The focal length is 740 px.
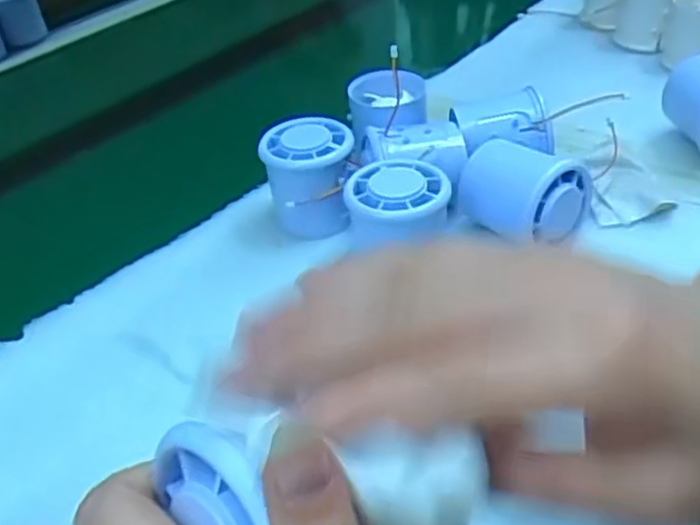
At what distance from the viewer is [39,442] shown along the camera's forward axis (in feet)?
1.131

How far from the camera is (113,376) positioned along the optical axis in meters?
0.383

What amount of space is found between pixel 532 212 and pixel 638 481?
0.259m

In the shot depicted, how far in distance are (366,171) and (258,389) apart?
0.839 ft

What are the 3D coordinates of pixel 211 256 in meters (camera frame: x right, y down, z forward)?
(-0.085, -0.004, 0.451)

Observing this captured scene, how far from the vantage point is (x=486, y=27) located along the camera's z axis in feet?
5.032

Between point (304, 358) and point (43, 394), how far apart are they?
254mm

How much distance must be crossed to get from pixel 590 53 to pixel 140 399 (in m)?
0.479

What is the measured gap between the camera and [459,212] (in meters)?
0.438

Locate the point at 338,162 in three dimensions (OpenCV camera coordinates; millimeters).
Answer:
(-7, -59, 431)

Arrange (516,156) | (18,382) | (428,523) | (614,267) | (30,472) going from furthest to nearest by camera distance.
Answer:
(516,156), (18,382), (30,472), (614,267), (428,523)

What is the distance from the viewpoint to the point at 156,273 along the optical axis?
1.466 feet

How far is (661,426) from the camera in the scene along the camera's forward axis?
0.513 ft

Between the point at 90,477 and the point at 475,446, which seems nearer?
the point at 475,446

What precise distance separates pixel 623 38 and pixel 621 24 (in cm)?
1.5

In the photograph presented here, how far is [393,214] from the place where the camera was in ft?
1.232

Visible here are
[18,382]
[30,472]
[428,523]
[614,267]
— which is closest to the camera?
[428,523]

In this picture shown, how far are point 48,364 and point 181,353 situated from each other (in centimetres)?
7.0

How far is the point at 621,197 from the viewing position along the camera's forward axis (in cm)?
44.4

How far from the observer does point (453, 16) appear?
1.405 meters

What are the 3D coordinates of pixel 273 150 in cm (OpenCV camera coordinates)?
(-4.5, -6.6, 43.5)

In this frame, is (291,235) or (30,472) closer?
(30,472)

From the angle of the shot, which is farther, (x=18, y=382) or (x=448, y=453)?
(x=18, y=382)
